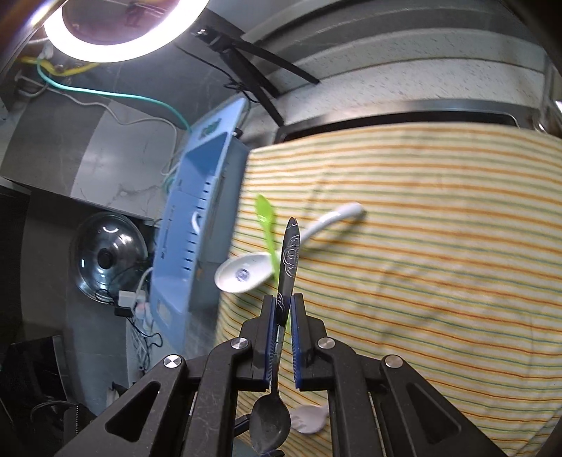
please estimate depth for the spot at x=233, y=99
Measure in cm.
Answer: About 41.8 centimetres.
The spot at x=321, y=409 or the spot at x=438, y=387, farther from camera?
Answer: The spot at x=321, y=409.
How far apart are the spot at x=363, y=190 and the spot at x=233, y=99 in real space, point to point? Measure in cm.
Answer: About 39.2 centimetres.
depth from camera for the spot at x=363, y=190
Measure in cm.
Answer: About 18.0 centimetres.
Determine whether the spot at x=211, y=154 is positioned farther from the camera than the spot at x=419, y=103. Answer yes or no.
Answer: Yes.
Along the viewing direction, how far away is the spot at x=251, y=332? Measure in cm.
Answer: About 9.0 centimetres.
